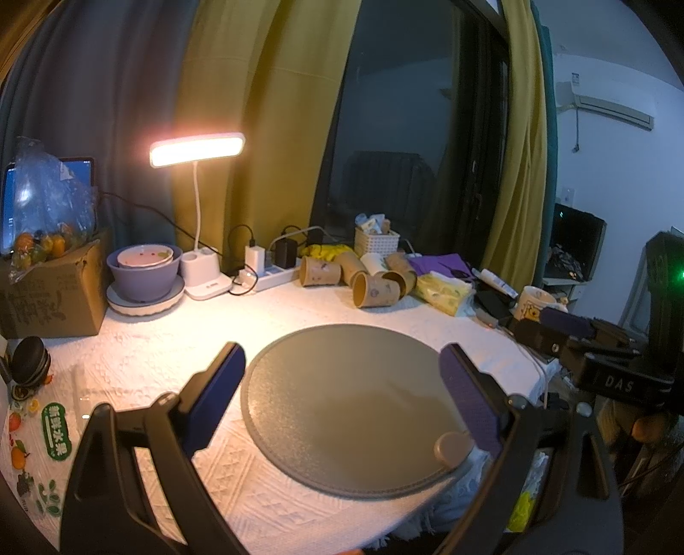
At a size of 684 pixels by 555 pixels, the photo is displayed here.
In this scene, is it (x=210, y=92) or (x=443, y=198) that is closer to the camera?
(x=210, y=92)

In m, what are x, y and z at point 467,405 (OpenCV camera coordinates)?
(0.049, 0.050, 0.083)

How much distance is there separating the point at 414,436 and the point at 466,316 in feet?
1.206

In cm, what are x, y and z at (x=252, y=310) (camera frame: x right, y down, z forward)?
(-16.3, 6.5, 47.0)

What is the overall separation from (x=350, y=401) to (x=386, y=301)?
0.266 m

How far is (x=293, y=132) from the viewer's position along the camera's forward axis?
51.1cm

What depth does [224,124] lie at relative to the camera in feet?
1.332

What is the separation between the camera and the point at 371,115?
2.326ft

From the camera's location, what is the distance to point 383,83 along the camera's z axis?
2.244 feet

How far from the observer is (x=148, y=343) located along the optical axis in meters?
0.312

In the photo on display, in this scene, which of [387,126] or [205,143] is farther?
[387,126]

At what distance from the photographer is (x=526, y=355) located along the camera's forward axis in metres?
0.399

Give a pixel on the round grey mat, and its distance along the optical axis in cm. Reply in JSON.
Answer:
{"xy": [349, 383], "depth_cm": 32.6}

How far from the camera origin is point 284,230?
0.604m

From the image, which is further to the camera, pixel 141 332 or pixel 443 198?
pixel 443 198

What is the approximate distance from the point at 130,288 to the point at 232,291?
225mm

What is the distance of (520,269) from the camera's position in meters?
1.042

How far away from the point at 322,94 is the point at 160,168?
1.246 ft
